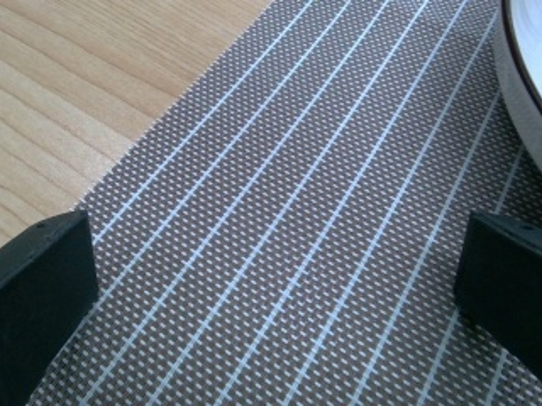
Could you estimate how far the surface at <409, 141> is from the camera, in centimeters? It's 11.9 cm away.
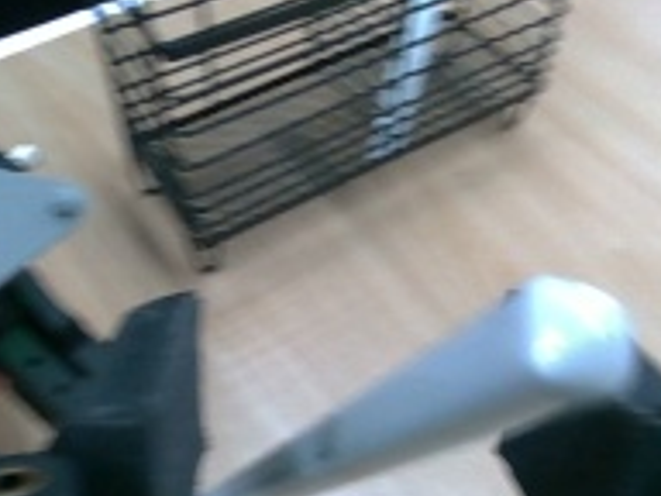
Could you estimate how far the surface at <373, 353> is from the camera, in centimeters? It's 32.5 cm away.
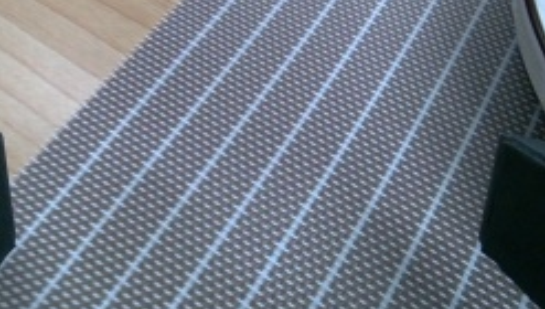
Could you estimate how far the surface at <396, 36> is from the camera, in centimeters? It's 14.4 cm away.
